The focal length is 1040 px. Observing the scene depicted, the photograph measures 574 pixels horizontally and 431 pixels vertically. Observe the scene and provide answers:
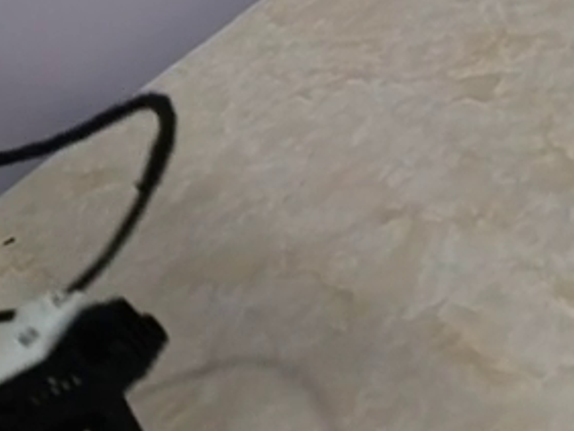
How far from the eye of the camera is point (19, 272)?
0.731m

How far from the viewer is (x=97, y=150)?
82.4cm

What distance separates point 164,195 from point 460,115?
220 mm

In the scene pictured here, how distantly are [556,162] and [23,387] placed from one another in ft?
0.976

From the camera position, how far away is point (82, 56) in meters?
0.895

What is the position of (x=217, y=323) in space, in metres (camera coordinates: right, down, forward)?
(-0.038, 0.058, 0.562)

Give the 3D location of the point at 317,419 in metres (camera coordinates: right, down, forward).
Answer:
(0.013, 0.092, 0.467)

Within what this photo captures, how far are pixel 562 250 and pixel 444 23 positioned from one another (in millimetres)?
268

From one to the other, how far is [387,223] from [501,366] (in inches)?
5.48

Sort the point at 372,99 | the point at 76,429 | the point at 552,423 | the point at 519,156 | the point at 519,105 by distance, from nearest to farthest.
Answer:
the point at 552,423, the point at 76,429, the point at 519,156, the point at 519,105, the point at 372,99

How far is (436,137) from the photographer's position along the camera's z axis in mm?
592

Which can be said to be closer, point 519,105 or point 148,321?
point 148,321

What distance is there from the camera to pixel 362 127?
0.643 metres

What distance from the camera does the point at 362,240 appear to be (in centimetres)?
55.2

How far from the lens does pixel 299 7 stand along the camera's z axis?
841 millimetres

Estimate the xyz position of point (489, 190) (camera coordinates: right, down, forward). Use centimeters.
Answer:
(10.4, -1.3, 52.9)

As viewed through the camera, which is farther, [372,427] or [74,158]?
[74,158]

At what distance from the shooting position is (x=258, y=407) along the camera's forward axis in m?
0.494

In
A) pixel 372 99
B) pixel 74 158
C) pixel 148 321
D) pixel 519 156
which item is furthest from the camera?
pixel 74 158

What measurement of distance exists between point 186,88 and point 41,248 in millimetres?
176

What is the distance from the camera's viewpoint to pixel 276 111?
718 millimetres

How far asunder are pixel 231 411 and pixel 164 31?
1.640 feet

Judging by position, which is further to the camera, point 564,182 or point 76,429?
point 564,182
